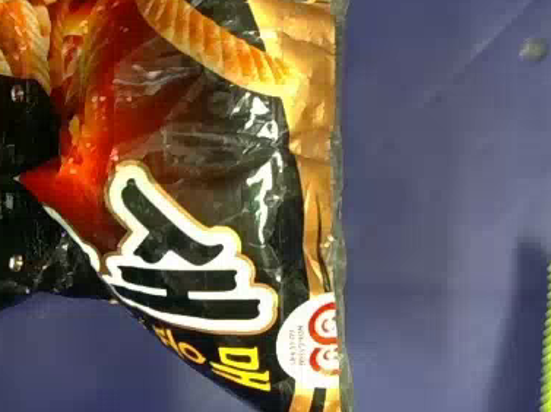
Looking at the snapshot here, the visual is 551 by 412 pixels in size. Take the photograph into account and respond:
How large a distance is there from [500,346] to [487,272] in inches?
1.05

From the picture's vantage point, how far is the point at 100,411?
232 mm

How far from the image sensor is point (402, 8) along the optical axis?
212 mm

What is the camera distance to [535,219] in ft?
0.673

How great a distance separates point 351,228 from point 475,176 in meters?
0.049

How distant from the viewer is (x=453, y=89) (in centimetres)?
20.9

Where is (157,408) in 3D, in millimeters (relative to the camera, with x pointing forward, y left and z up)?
(228, 46, -79)

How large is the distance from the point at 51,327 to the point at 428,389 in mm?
149

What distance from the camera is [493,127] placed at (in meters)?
0.207

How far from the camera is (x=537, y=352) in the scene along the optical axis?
0.205m

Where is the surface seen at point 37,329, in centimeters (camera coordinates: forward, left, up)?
(23.6, 9.8, -5.1)

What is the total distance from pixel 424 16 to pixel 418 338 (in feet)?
0.388

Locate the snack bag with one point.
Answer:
[181,142]

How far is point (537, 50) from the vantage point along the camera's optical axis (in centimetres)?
20.5

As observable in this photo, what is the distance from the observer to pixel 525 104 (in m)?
0.205
